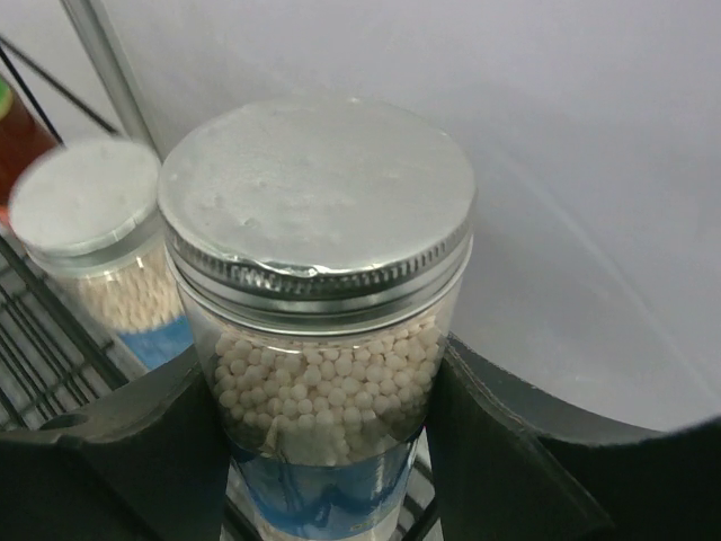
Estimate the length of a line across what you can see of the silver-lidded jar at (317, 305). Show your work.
Physical span: about 7.7 cm
Edge pixels: (317, 96), (317, 464)
Span in the image = 464 - 96 = 368 px
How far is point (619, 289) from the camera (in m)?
0.203
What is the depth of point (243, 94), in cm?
35.7
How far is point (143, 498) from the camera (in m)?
0.070
